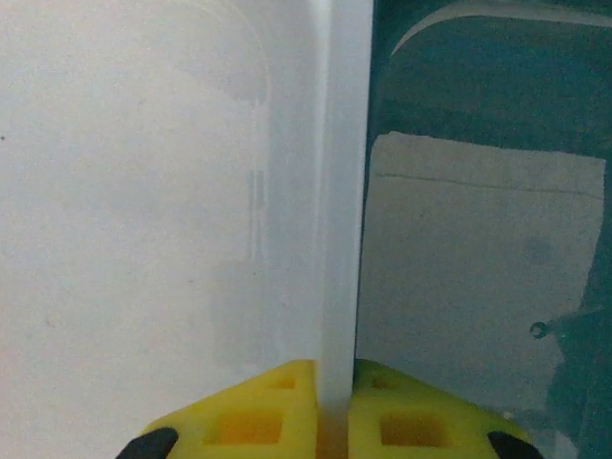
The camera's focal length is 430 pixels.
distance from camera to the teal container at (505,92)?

Roughly 13.1 centimeters from the viewpoint.

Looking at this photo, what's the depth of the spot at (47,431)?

The depth is 14.3 centimeters.

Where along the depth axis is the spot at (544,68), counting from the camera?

It's about 13.0 centimeters away.

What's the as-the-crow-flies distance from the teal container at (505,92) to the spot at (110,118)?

Best guess: 12.2 centimeters.

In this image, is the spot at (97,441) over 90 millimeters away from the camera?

yes

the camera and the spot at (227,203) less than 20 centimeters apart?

yes

